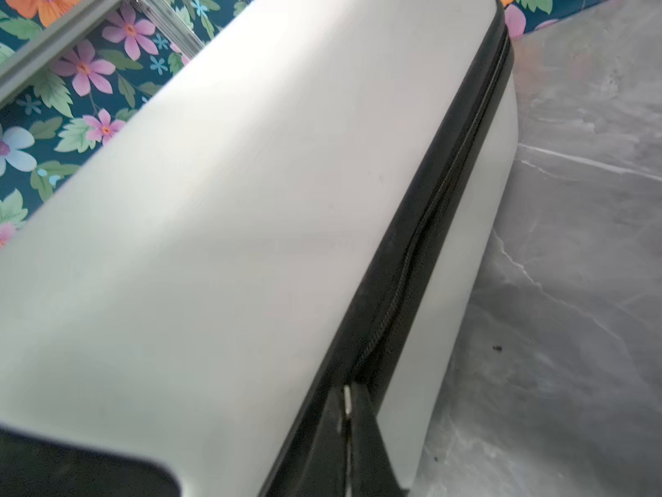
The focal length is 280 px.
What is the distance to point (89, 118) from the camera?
556 millimetres

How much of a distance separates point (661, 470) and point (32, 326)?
261 mm

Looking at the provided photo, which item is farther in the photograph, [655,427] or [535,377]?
[535,377]

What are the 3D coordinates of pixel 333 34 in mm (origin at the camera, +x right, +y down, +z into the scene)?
(1, -69, 94)

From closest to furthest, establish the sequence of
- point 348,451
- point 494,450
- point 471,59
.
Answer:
point 348,451 < point 471,59 < point 494,450

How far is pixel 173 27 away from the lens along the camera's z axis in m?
0.614

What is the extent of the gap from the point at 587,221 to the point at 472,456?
0.607 feet

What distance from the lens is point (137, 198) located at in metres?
0.077

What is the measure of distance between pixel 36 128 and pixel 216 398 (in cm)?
68.8

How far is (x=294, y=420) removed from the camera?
0.281 ft

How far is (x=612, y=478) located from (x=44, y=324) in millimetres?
250

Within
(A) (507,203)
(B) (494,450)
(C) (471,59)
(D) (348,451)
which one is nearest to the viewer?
(D) (348,451)

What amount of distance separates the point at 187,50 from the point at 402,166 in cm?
76.8

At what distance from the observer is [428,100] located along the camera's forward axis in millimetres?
111

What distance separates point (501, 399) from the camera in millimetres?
190

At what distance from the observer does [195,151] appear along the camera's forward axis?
0.081m

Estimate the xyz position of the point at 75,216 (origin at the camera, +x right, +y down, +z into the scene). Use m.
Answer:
(-0.067, -0.008, 0.077)

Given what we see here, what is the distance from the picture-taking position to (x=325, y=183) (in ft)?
0.292

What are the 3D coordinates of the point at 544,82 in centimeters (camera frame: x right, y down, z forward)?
(23.9, -17.4, 29.1)

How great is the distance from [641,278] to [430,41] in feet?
0.657

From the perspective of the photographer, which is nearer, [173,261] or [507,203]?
[173,261]

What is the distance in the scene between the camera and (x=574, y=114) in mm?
253
